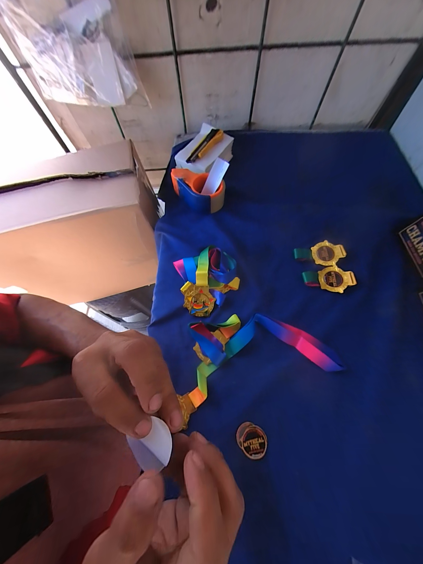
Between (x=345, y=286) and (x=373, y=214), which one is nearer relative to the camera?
(x=345, y=286)

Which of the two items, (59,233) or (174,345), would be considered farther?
(59,233)

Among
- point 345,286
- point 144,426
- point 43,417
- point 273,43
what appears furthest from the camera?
point 273,43

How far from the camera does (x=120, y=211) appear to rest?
1.522 ft

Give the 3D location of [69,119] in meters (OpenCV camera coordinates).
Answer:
(-0.451, -0.515, 0.620)

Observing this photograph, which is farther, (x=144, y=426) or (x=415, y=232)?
(x=415, y=232)

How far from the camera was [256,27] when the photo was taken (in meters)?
0.46

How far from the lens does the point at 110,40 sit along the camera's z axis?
45.1cm

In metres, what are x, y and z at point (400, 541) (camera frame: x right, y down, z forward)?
(0.258, 0.354, 0.266)

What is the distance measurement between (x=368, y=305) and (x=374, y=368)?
0.12 metres

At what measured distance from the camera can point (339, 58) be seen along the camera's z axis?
491 mm

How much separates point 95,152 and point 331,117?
2.397ft

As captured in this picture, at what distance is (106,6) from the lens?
0.41m

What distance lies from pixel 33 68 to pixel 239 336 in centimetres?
76.4

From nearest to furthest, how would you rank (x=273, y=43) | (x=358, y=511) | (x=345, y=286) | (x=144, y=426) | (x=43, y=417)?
(x=144, y=426)
(x=43, y=417)
(x=358, y=511)
(x=345, y=286)
(x=273, y=43)

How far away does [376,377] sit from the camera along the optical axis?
33.9 cm

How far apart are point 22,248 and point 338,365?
0.78 m

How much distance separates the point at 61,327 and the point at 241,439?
330 millimetres

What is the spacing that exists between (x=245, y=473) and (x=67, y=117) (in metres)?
1.01

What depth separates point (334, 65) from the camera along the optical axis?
50.4cm

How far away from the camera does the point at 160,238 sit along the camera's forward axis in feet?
1.65

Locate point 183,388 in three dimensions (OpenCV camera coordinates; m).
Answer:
(-0.052, 0.196, 0.361)

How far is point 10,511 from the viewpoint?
13.4 cm
